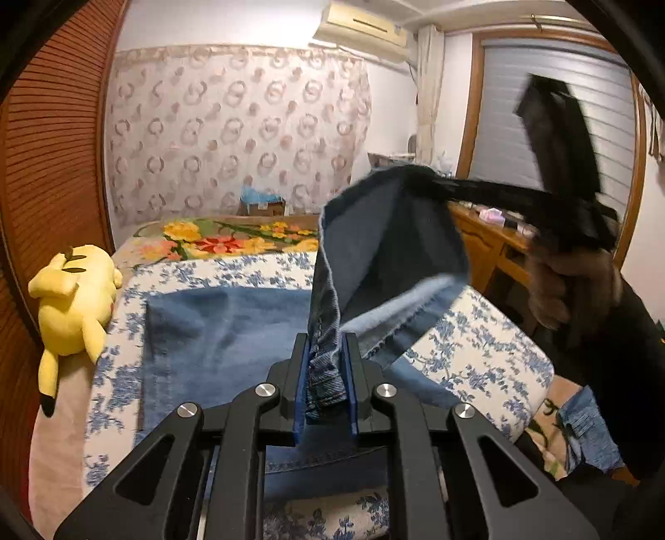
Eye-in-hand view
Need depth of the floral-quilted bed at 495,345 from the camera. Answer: 35.3 centimetres
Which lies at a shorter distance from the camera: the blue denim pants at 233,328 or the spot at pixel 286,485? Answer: the spot at pixel 286,485
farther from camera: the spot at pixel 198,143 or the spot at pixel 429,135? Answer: the spot at pixel 429,135
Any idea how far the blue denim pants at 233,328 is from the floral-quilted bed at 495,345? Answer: 39.7 centimetres
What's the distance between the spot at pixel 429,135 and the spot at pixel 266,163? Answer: 145.0 centimetres
